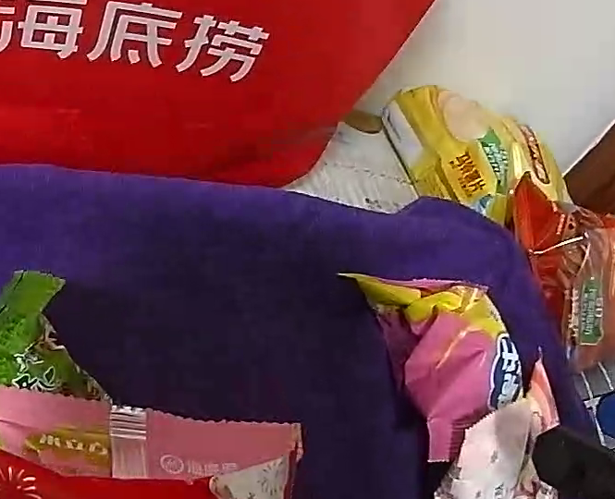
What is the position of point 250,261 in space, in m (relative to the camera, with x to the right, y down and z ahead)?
(-0.025, 0.005, 0.244)

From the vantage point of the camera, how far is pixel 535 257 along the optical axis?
336 mm

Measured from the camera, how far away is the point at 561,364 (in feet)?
0.966

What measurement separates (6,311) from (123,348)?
71mm

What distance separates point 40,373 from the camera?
0.127 meters

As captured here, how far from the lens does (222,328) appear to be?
22.9 centimetres

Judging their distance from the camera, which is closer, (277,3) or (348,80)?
(277,3)

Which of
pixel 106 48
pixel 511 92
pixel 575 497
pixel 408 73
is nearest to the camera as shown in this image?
pixel 575 497

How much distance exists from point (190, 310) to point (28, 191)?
0.080 metres

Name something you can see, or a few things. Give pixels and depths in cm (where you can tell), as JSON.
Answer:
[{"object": "pink packet", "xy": [140, 446]}, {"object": "purple cloth", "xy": [194, 304], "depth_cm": 22.7}]

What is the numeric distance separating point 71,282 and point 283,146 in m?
0.115

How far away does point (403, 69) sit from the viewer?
1.376 feet

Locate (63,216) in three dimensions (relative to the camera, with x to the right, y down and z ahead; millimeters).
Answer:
(-89, -14, 197)

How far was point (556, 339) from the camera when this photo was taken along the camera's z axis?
0.991ft

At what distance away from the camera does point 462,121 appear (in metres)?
0.366

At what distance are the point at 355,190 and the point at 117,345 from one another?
19.3cm

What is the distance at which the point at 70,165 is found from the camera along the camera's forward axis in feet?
0.717

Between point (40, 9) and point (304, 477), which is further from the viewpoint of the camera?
point (304, 477)
